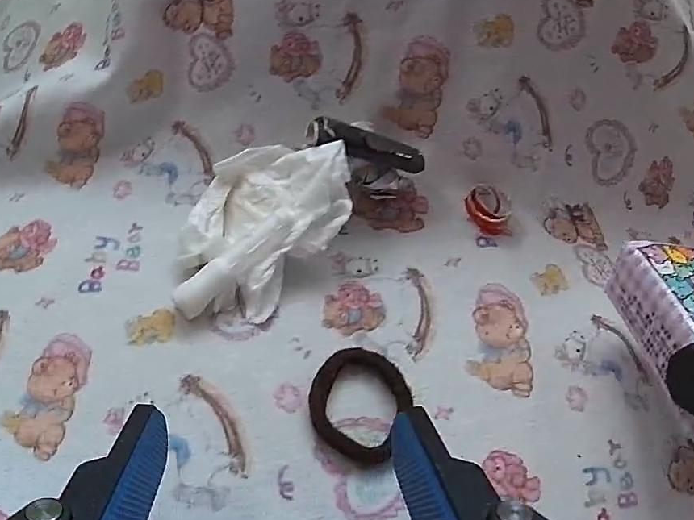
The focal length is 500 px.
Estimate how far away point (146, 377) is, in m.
0.163
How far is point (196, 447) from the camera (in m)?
0.149
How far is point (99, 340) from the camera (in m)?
0.172
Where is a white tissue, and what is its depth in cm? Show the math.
Pixel: (273, 201)
Endpoints: (257, 323), (270, 146)
Apparent size = sqrt((270 - 257)^2 + (323 - 146)^2) = 177 px
True size: about 6.9 cm
Depth = focal length * true size / apparent size = 500 * 6.9 / 177 = 19.5 cm
